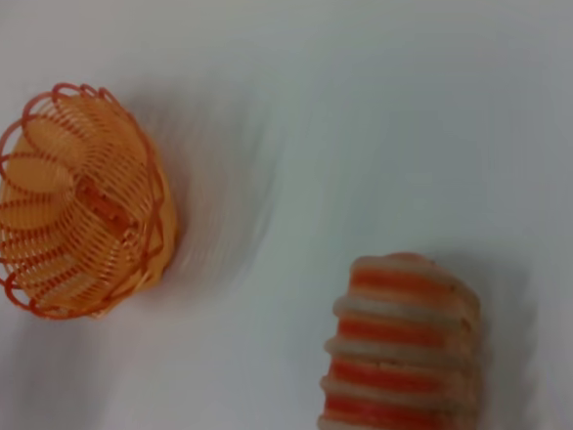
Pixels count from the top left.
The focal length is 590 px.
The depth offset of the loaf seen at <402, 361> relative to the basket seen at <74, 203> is -19 centimetres.
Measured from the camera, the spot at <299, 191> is 32 centimetres away.
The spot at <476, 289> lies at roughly 25 centimetres from the camera.
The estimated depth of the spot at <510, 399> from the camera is 23 centimetres.
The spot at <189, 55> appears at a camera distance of 41 centimetres.
